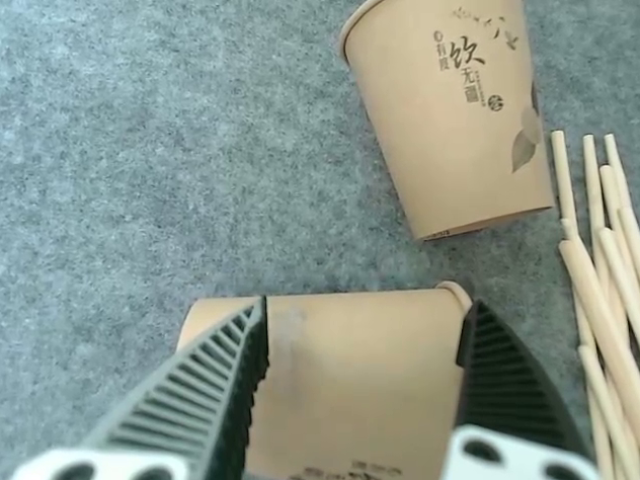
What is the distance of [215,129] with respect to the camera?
0.201 meters

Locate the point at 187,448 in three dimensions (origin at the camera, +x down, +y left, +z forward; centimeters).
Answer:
(3.6, 2.3, 8.0)

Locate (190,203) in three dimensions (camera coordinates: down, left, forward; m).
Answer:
(-0.016, 0.055, 0.195)

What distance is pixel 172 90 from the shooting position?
200 mm

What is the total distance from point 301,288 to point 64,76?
13.4cm

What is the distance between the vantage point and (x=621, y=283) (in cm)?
19.4

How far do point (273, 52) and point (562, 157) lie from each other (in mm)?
143

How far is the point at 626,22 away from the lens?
24.7 centimetres

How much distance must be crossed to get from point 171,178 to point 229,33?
72 millimetres

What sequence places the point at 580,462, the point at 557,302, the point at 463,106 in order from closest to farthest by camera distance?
the point at 580,462, the point at 463,106, the point at 557,302

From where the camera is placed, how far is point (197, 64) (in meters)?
0.204

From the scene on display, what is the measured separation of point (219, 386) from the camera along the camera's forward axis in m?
0.094

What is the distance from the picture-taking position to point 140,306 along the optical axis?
18.5 centimetres

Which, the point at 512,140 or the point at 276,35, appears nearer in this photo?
the point at 512,140

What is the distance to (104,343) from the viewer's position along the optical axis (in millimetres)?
182

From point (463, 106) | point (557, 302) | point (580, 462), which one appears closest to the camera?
point (580, 462)

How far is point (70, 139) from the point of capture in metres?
0.191

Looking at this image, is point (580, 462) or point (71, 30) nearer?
point (580, 462)

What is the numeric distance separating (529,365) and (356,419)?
53 mm

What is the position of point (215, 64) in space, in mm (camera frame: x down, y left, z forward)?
(-78, 47, 205)

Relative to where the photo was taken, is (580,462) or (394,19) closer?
(580,462)

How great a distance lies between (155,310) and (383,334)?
9.9 cm
